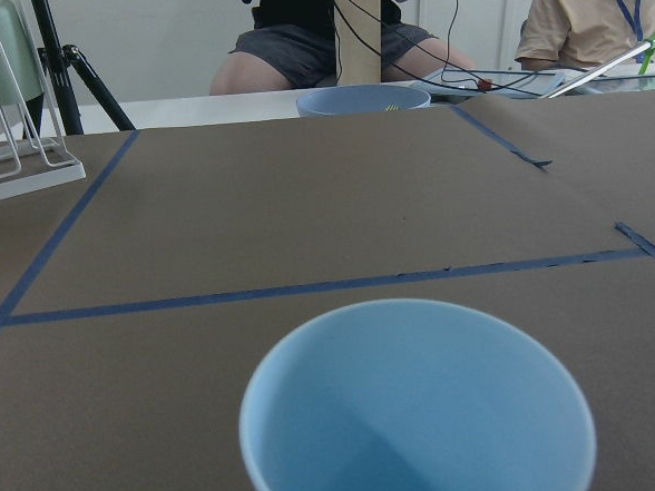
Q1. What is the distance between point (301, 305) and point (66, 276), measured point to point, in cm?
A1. It's about 16.2 centimetres.

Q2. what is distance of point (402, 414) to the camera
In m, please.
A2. That's 0.156 metres.

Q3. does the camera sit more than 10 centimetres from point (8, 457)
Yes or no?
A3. Yes.

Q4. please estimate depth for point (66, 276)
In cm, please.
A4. 33.9 centimetres or so.

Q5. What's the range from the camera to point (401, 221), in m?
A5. Around 0.386 metres.

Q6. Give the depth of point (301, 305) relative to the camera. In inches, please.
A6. Its depth is about 11.6 inches.

